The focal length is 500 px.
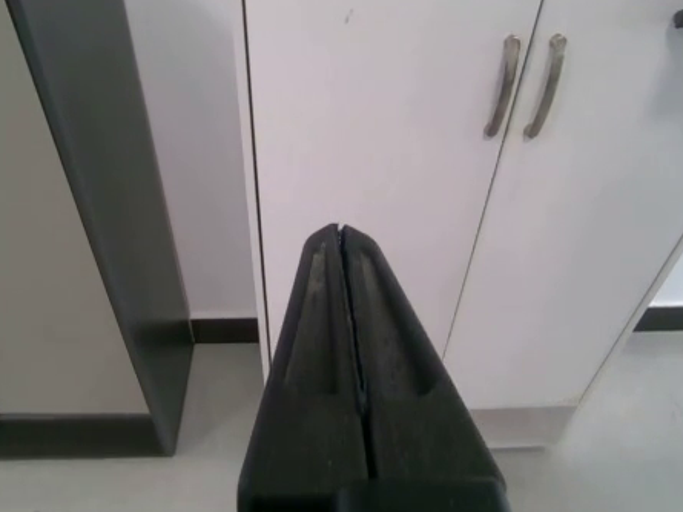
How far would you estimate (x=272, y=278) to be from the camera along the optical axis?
537 mm

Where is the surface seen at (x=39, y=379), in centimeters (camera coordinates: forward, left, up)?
(60.3, 38.4, -15.7)

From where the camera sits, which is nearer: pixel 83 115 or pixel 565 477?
pixel 83 115

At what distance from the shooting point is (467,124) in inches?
17.55

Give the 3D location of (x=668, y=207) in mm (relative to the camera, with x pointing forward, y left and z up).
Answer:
(520, -318, 47)

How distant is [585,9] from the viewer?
0.395 metres

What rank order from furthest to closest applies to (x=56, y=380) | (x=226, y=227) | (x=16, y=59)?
(x=226, y=227) → (x=56, y=380) → (x=16, y=59)

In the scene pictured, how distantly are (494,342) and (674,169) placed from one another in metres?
0.263

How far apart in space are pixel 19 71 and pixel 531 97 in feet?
1.355

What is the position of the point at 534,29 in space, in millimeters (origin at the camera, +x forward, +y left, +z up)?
(400, -147, 173)

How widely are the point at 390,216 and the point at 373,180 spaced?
47 millimetres

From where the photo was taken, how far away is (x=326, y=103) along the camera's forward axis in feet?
1.374

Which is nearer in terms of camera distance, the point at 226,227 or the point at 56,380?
the point at 56,380

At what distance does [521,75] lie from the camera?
1.384ft

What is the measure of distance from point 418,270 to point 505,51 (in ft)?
0.754

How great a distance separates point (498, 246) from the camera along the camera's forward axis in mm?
534

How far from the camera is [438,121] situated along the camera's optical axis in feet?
1.445

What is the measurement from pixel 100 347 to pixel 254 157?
1.041 ft

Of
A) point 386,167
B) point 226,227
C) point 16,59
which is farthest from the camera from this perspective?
point 226,227

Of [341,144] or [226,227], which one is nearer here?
[341,144]

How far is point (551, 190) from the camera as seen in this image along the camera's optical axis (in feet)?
1.630

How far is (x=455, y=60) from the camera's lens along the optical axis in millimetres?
409

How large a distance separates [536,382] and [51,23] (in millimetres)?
682
